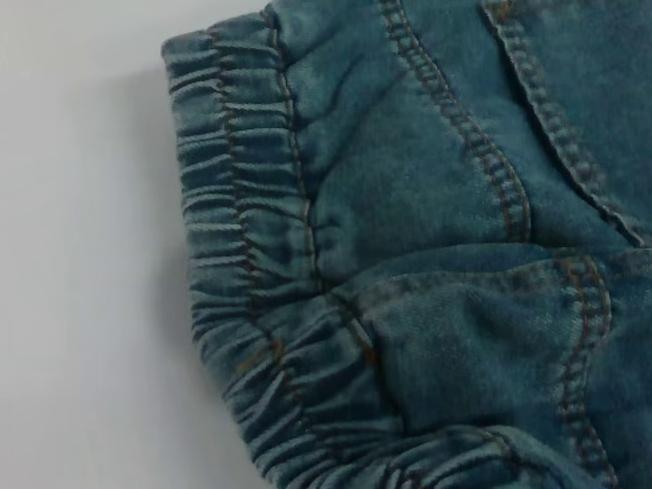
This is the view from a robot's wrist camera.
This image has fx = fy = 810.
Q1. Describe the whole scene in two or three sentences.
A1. A blue denim garment with a gathered, elastic-looking waistband lies on a plain, pale surface. Stitched seams run across the fabric, and the garment fills most of the view while the left side is bare.

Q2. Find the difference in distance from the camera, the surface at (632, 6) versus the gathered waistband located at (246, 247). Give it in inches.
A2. 2.4in.

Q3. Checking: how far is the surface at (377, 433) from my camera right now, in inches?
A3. 9.5in.

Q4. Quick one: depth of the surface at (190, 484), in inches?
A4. 9.7in.

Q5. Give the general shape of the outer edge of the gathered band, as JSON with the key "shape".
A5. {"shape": "curved"}

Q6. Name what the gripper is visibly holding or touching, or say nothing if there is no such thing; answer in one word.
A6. Nothing

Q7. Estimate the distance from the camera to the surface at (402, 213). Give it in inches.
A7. 10.8in.

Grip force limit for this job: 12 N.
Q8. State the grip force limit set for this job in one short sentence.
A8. The grip force limit is 12 N.

